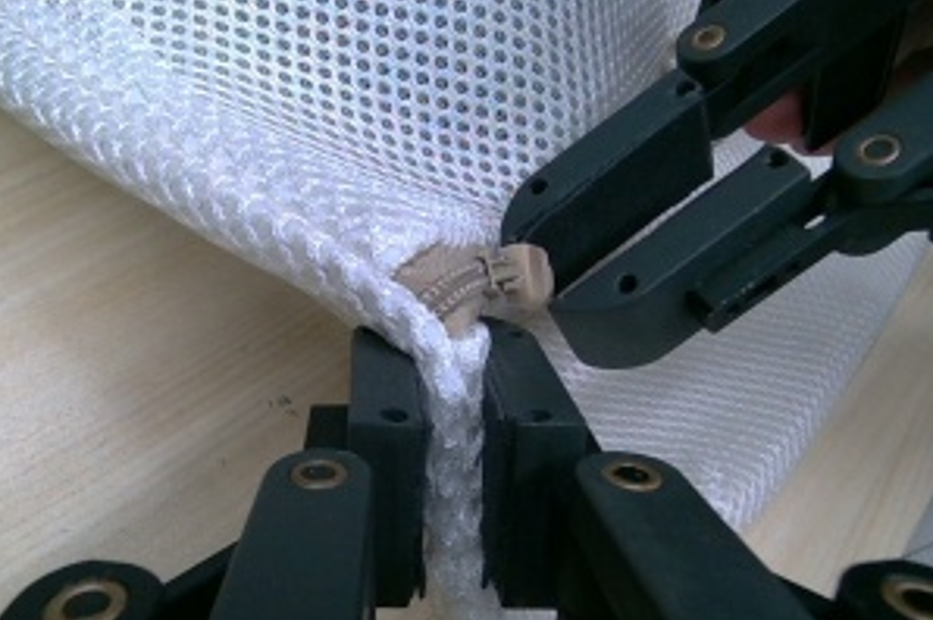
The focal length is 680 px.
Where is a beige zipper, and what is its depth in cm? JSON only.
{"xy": [455, 286], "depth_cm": 10.2}
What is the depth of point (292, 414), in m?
0.159
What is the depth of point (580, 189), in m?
0.116
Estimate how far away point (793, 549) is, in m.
0.182
